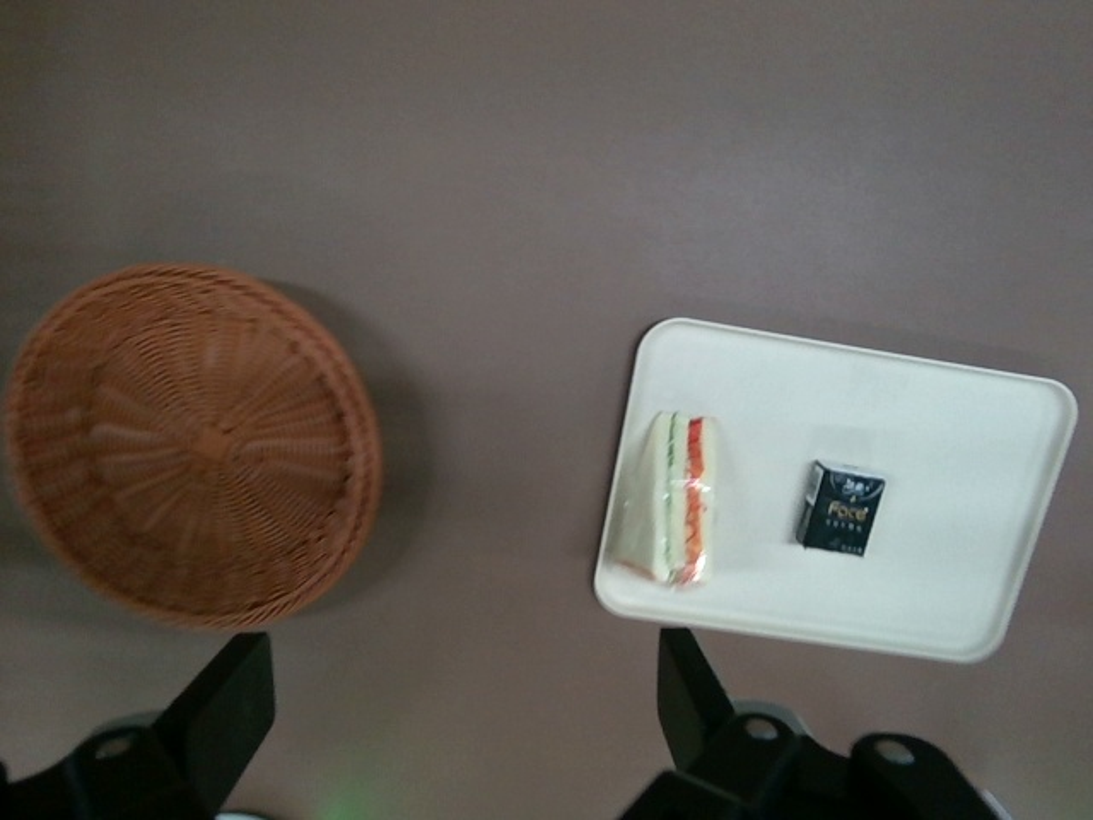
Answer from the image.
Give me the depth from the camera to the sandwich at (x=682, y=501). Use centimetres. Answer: It's 55.3 centimetres away.
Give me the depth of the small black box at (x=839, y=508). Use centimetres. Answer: It's 55.5 centimetres away.
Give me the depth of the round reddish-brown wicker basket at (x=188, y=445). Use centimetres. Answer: It's 55.1 centimetres away.
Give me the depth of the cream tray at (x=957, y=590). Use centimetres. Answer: It's 60.1 centimetres away.
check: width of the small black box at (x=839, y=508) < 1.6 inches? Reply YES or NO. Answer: NO
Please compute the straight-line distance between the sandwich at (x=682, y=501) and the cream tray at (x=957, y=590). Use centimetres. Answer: Close to 28.0 centimetres.
